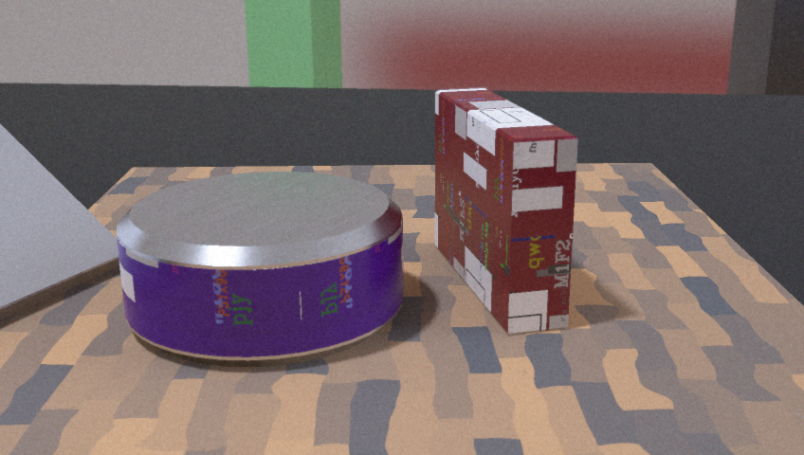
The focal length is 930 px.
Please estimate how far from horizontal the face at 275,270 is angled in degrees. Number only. 88
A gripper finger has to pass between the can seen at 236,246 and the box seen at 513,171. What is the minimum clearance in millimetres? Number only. 24
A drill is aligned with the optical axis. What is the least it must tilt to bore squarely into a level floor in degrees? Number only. 72
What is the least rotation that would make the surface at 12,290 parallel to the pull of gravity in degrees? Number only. 54
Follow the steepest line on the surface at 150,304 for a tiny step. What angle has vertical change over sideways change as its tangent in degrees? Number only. 90
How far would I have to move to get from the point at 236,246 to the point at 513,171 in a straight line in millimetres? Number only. 78
